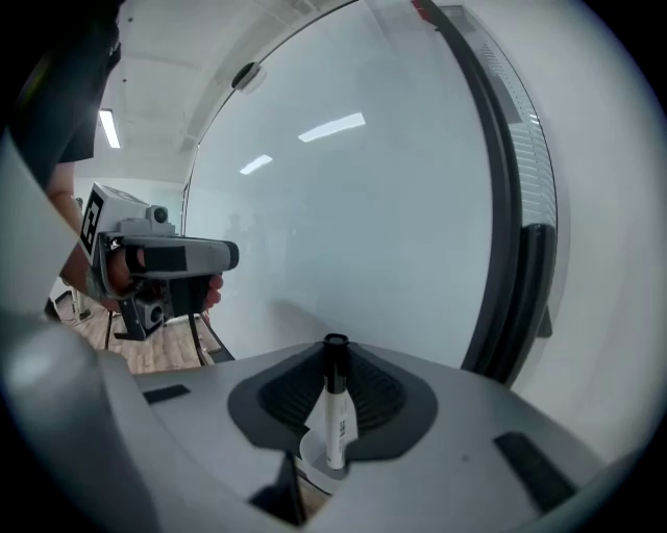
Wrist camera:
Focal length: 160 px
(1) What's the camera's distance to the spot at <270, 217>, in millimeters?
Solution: Approx. 196 millimeters
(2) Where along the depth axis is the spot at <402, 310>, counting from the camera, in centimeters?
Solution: Approx. 11.2 centimeters
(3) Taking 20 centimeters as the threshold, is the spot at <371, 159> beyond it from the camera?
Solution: No
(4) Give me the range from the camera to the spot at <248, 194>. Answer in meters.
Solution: Approx. 0.230 meters
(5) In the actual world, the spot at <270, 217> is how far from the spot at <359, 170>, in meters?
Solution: Approx. 0.130 meters
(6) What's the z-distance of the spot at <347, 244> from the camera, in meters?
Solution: Approx. 0.136 meters
